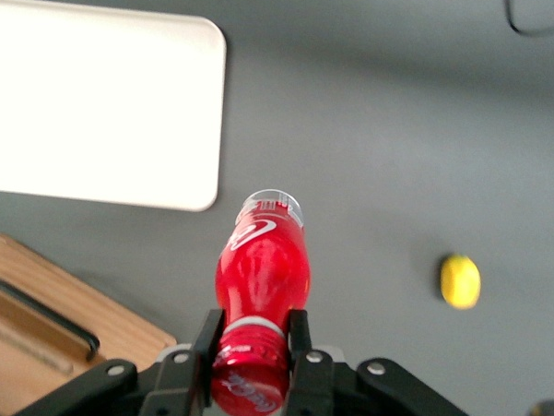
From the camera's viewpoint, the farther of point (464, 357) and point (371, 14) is point (464, 357).
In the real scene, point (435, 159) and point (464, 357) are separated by 36.0 centimeters, point to point.
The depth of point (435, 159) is 53.2 centimeters.
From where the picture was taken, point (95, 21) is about 48.0 centimeters away.
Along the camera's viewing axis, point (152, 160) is 52.9 centimeters out.
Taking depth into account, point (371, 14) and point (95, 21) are 37.7 centimeters apart.
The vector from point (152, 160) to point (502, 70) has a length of 52.2 centimeters.
